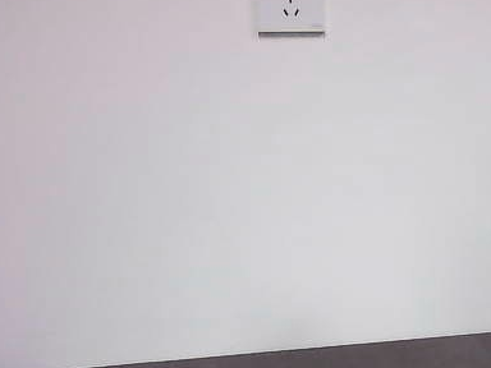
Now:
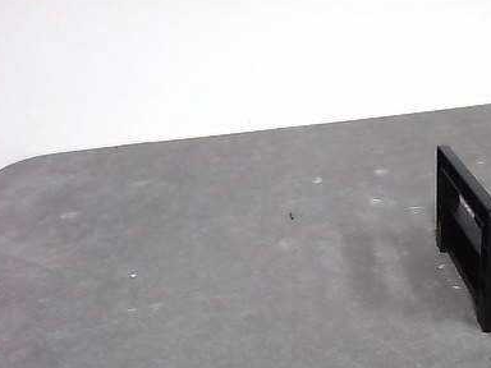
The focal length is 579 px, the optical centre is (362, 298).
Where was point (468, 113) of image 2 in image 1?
[406, 348]
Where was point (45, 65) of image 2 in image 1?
[70, 307]
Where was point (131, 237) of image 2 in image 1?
out of view
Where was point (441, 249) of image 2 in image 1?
out of view
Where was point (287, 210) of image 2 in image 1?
out of view
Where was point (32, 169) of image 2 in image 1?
out of view
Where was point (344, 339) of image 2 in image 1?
out of view
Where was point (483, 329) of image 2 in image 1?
out of view
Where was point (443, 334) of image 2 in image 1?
out of view
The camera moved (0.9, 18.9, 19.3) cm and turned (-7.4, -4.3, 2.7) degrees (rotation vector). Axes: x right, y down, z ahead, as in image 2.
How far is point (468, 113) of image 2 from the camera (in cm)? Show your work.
Same point in image 1: (406, 348)
Lens distortion: small
With the camera's turn undone = (406, 348) rotated by (7.4, 4.3, -2.7) degrees = (450, 270)
Parallax in y = 270 - 113 = 157 px
Pixels from centre = 270 - 298 = -28 px
Depth = (focal length · move down - pixels from centre · move ahead) / parallax = (579 · 18.9 - (-28) · 19.3) / 157 = (10943.1 - (-540.4)) / 157 = 11483.5 / 157 = 73.1 cm
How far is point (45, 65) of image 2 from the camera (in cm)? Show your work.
Same point in image 1: (70, 307)
Lens distortion: small
With the camera's turn undone = (70, 307) rotated by (7.4, 4.3, -2.7) degrees = (120, 245)
Parallax in y = 245 - 65 = 180 px
Pixels from centre = 245 - 298 = -53 px
Depth = (focal length · move down - pixels from centre · move ahead) / parallax = (579 · 18.9 - (-53) · 19.3) / 180 = (10943.1 - (-1022.9)) / 180 = 11966 / 180 = 66.5 cm
